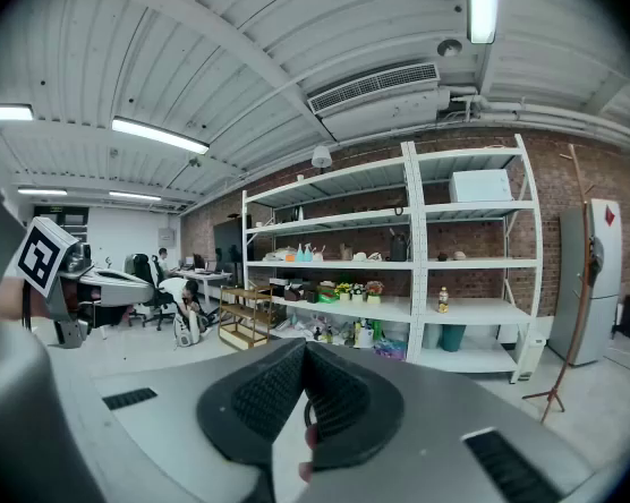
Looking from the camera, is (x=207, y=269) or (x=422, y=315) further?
(x=207, y=269)

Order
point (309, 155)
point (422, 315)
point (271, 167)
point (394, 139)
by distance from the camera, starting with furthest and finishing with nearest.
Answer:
point (271, 167)
point (309, 155)
point (394, 139)
point (422, 315)

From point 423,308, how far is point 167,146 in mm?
3879

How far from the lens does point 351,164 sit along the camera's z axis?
6.875 feet

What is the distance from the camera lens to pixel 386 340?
56.99 inches

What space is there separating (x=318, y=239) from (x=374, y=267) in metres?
1.125

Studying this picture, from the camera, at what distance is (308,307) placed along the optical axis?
5.496 ft

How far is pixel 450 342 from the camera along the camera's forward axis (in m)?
1.215

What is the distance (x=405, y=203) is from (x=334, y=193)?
850 mm

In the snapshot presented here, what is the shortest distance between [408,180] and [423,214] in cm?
29.0

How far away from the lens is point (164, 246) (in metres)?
4.616

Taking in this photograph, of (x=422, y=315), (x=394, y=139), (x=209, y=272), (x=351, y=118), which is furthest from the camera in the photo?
(x=209, y=272)

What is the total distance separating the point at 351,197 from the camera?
210.0cm

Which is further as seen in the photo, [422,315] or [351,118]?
[351,118]

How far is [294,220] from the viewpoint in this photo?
1.917m

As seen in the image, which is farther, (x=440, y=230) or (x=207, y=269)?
(x=207, y=269)

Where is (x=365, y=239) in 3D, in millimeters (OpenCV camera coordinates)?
(607, -145, 2036)

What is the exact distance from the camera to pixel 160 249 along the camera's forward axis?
339.4 centimetres

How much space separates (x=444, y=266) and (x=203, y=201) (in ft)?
16.478

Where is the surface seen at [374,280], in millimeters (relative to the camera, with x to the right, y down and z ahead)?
(714, 343, 1992)

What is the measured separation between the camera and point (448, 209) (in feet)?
3.550

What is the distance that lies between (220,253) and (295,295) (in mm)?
2076

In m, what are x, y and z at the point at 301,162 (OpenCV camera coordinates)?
(-0.192, -1.372, 2.489)
